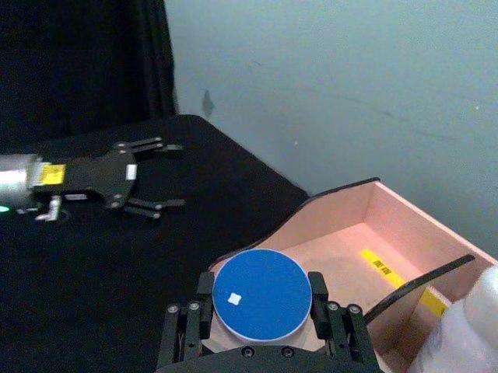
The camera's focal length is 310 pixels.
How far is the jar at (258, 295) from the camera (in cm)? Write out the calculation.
True span ≈ 4.6 cm
Endpoints: (212, 295), (311, 295)
Span in the image = 311 - 212 = 99 px
Depth = focal length × true span / span in the image = 310 × 4.6 / 99 = 14.4 cm
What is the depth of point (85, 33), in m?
0.778
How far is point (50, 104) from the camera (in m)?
0.825
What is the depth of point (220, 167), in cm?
60.6
